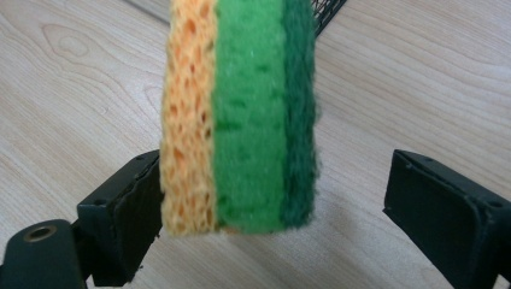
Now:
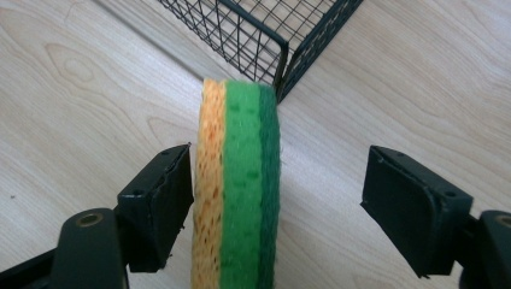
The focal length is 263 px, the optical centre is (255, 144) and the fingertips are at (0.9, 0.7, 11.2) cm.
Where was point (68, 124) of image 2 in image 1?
[55, 100]
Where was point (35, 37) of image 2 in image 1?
[33, 20]
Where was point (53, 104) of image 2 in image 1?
[42, 80]
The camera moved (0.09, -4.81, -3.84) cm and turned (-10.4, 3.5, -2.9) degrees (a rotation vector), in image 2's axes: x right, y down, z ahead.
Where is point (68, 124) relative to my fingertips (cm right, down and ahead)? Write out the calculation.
Match in image 1: (55, 100)
Lens distortion: small
Corrected for the turn = (55, 100) rotated by (10.4, -3.5, 2.9) degrees = (20, 33)
Shift in y = 33 - 124 = -91 px
Pixels from centre = 33 - 144 = -111 px
Depth = (focal length * move down - pixels from centre * move ahead) / shift = (263 * (-4.81) - (-111) * (-3.84)) / (-91) = (-1265.03 - 426.24) / (-91) = -1691.27 / (-91) = 18.6 cm
Right of the camera = (x - centre x) * depth / focal length = (68 - 255) * 18.6 / 263 = -13.2 cm
Down from the camera = (y - centre y) * depth / focal length = (124 - 144) * 18.6 / 263 = -1.4 cm
From the fingertips = (right, down, depth) - fingertips = (-13.2, -1.4, 18.6) - (0.9, 0.7, 11.2) = (-14.1, -2.1, 7.4) cm
Between the fingers? no
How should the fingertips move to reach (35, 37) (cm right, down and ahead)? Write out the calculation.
Match in image 1: (33, 20)
Lens distortion: small
Corrected for the turn = (33, 20) rotated by (10.4, -3.5, 2.9) degrees = (-17, -69)
Shift in y = -69 - 37 = -106 px
Pixels from centre = -69 - 144 = -213 px
Depth = (focal length * move down - pixels from centre * move ahead) / shift = (263 * (-4.81) - (-213) * (-3.84)) / (-106) = (-1265.03 - 817.92) / (-106) = -2082.95 / (-106) = 19.7 cm
Right of the camera = (x - centre x) * depth / focal length = (35 - 255) * 19.7 / 263 = -16.5 cm
Down from the camera = (y - centre y) * depth / focal length = (37 - 144) * 19.7 / 263 = -8.0 cm
From the fingertips = (right, down, depth) - fingertips = (-16.5, -8.0, 19.7) - (0.9, 0.7, 11.2) = (-17.4, -8.7, 8.5) cm
Between the fingers? no
